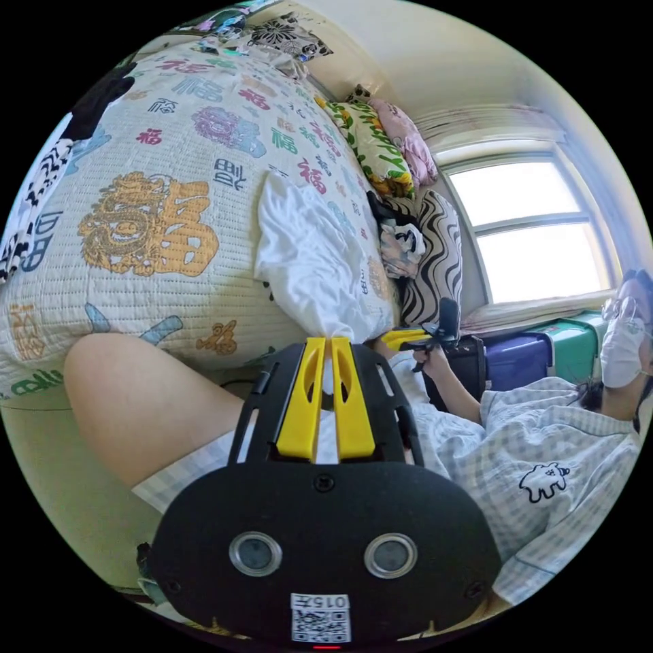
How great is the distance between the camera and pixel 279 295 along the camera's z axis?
28.0 cm

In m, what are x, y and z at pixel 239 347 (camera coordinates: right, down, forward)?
(-0.133, 0.021, 0.262)

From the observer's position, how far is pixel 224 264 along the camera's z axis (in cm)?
22.5

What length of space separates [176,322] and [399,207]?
1.404 metres

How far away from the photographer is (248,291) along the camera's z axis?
0.843ft

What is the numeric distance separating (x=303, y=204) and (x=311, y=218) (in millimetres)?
48

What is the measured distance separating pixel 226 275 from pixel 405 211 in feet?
4.247

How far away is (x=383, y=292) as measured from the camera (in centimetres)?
70.2

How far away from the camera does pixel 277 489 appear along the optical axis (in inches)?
1.70

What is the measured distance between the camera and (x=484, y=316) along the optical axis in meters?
0.997

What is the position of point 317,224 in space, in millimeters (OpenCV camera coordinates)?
(-29, -265, 418)

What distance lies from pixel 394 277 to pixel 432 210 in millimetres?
582

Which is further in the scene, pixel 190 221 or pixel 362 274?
pixel 362 274

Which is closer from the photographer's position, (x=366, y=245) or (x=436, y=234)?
(x=366, y=245)

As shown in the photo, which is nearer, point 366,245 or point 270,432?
point 270,432

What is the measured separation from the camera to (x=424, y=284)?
806 mm

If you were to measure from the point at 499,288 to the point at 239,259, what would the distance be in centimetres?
175.3

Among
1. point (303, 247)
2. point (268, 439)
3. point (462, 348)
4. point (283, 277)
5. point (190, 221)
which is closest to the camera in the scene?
point (268, 439)

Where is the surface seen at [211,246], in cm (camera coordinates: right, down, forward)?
(-15.9, -11.6, 21.1)

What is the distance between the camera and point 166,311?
16.2cm

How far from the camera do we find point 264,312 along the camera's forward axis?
284mm

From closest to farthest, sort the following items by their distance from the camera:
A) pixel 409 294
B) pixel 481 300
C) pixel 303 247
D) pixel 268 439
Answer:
pixel 268 439 → pixel 303 247 → pixel 409 294 → pixel 481 300

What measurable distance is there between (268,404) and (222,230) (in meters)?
0.266
